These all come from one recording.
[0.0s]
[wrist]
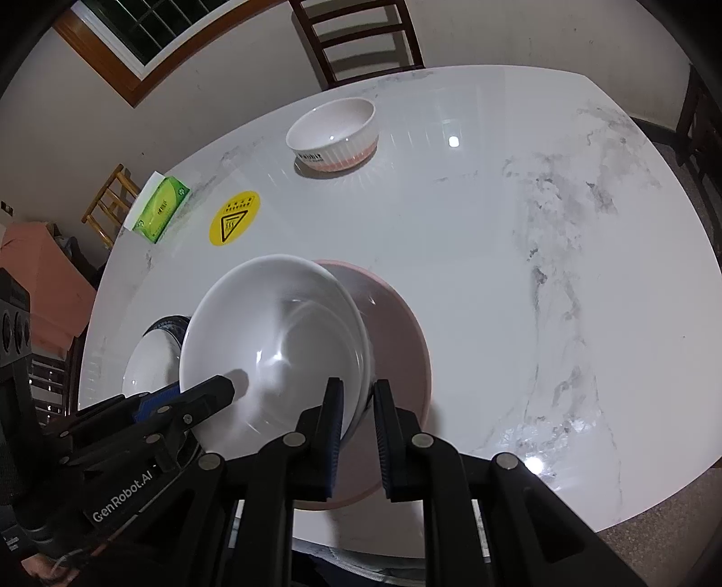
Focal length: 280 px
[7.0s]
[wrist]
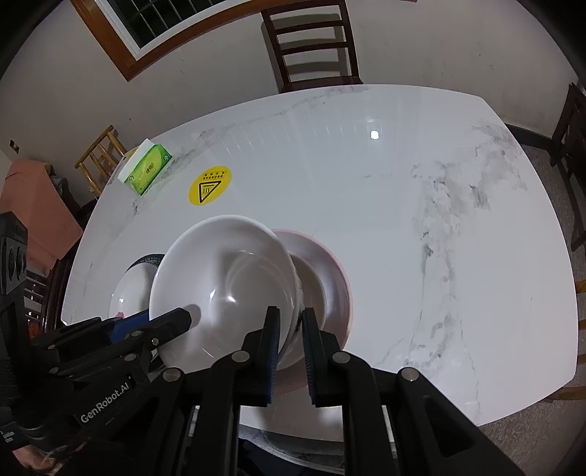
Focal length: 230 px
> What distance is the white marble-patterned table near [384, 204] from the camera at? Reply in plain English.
286 mm or so.
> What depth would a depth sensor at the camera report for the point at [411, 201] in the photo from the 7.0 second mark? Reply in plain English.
Approximately 277 mm.
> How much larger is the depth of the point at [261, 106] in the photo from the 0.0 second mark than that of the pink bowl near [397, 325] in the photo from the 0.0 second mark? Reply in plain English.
Depth difference is 734 mm.
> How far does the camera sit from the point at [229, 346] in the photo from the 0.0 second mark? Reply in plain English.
I'd say 163 mm.
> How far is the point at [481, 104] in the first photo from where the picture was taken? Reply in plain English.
I'd estimate 290 mm.
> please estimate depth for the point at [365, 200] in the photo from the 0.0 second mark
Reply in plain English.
285 mm from the camera.
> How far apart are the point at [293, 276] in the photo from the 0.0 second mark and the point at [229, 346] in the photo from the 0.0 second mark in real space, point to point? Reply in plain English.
I get 64 mm.
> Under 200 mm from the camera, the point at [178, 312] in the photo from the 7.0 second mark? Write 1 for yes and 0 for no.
1
